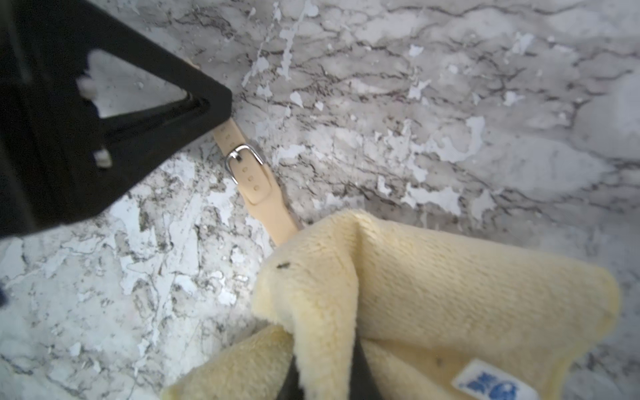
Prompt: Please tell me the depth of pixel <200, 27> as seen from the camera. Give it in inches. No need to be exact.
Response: Its depth is about 5in.

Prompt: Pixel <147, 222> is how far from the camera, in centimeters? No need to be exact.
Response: Around 13cm.

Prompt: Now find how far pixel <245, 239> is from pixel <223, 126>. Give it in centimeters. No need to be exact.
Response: Roughly 6cm in a straight line.

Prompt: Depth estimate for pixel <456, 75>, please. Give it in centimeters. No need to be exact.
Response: Its depth is about 11cm.

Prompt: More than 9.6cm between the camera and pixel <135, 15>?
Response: Yes

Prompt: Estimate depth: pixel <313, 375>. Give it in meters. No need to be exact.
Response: Pixel <313, 375> sits about 0.06m away.

